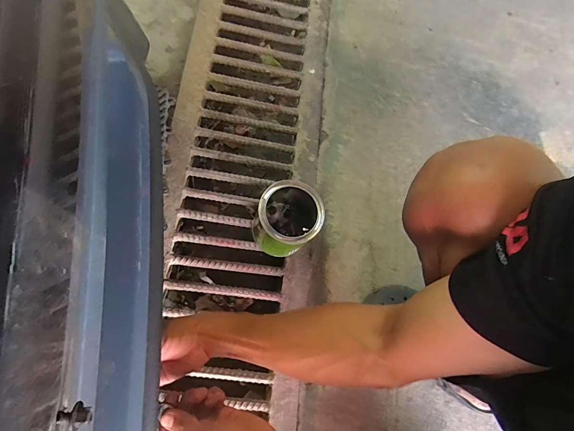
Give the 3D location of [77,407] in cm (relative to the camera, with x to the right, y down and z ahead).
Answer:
(-10.9, 9.9, 17.3)

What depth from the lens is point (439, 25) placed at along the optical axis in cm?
88.7

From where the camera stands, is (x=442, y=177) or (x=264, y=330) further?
(x=264, y=330)

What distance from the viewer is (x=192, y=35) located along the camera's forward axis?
787mm

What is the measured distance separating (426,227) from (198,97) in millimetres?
586

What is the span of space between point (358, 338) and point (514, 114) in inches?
29.99

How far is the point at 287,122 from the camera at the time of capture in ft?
2.973

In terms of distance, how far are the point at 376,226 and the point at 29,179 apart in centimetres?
61.2

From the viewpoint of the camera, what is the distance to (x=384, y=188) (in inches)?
28.05

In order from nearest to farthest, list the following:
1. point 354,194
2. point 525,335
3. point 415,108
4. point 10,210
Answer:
1. point 10,210
2. point 525,335
3. point 354,194
4. point 415,108

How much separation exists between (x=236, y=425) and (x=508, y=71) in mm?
1000

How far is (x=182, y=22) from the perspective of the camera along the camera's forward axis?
802 mm

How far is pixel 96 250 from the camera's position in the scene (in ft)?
0.753

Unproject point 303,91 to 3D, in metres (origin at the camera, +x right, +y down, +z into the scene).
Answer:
(0.039, -0.298, 0.800)

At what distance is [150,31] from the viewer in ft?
2.590

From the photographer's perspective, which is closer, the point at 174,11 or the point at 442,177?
the point at 442,177

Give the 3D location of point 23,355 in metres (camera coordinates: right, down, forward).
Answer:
(-0.110, 0.058, 0.139)

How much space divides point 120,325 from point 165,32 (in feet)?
2.320

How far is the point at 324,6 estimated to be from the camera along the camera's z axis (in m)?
0.901

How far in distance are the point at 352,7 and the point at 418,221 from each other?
82.7 cm

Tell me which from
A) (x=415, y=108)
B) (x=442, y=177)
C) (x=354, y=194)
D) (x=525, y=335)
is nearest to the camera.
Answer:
(x=525, y=335)

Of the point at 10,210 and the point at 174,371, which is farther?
the point at 174,371

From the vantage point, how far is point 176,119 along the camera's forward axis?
0.711 m
